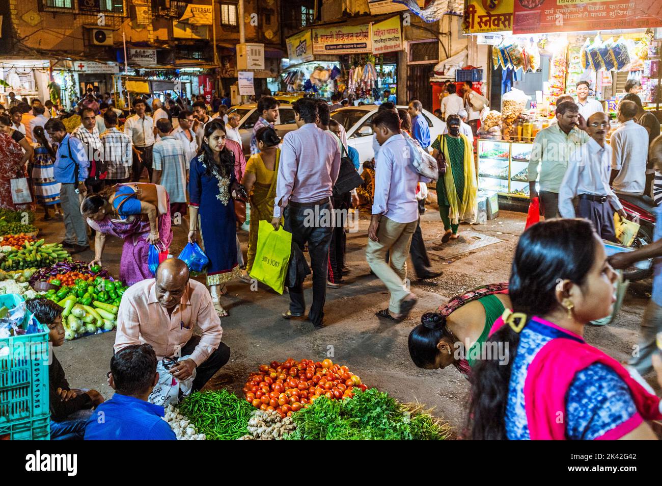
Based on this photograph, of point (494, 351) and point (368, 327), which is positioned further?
point (368, 327)

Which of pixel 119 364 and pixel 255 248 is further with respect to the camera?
pixel 255 248

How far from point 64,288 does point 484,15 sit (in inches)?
395

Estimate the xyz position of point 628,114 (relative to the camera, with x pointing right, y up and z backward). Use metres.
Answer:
(3.68, 1.59, -7.41)

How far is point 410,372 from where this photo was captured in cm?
525

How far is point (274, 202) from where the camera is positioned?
7.02m

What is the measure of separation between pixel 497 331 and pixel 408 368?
3.42m

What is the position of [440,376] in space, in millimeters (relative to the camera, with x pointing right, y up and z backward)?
(940, -1143, -5125)

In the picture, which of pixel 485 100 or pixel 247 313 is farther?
pixel 485 100

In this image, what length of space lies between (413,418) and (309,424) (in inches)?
27.4

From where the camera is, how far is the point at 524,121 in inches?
440

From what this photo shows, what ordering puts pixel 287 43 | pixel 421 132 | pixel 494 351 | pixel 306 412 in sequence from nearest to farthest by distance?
pixel 494 351 < pixel 306 412 < pixel 421 132 < pixel 287 43

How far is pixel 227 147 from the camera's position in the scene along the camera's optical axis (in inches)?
284

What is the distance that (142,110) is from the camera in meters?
12.9

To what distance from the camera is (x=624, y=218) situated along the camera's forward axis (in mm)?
6340

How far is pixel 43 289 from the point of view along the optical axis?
6.91m

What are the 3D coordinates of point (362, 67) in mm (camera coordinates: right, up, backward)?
(983, 5501, -18781)

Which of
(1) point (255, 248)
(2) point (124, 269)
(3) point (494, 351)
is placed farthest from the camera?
(1) point (255, 248)

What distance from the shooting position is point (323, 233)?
611cm

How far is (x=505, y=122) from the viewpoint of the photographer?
1146 centimetres

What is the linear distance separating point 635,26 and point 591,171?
5998 mm

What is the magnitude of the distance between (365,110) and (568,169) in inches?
297

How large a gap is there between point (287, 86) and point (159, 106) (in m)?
10.4
